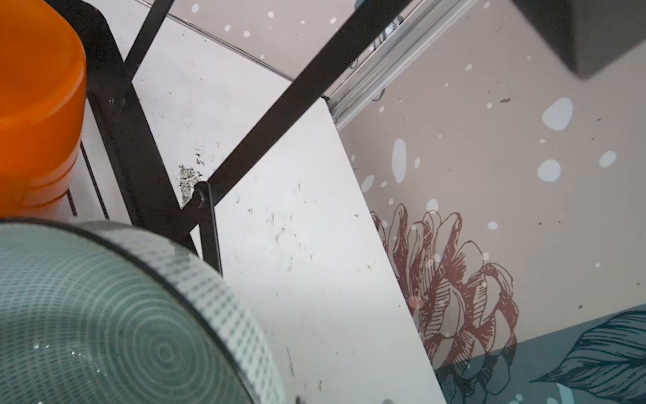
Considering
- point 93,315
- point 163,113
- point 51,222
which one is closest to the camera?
point 51,222

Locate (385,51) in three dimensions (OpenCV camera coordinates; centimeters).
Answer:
(9.4, -22.4, 60.6)

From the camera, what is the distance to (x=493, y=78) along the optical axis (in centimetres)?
51.3

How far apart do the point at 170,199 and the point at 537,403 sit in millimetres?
454

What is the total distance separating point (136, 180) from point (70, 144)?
58mm

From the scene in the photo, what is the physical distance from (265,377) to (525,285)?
459mm

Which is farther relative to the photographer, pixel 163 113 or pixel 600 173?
pixel 600 173

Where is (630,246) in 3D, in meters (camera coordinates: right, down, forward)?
(0.303, 0.043, 0.402)

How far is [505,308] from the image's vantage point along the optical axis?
466 millimetres

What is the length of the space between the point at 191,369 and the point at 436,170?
485mm

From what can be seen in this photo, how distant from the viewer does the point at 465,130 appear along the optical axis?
528mm

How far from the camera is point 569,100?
0.453 m

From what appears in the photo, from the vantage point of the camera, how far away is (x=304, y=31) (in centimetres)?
53.9

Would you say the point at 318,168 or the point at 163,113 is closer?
the point at 163,113

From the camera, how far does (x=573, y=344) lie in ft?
1.376

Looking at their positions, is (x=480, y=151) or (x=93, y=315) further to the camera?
(x=480, y=151)

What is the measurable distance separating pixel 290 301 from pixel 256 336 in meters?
0.250

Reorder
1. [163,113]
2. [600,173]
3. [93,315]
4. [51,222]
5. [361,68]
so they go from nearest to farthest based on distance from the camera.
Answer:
[51,222] → [93,315] → [163,113] → [600,173] → [361,68]

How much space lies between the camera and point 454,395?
0.490 m

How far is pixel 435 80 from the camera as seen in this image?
568 millimetres

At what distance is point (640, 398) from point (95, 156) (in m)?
0.528

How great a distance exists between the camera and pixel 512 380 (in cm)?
45.2

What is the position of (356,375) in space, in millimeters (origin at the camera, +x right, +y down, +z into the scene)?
(29, 150, 336)
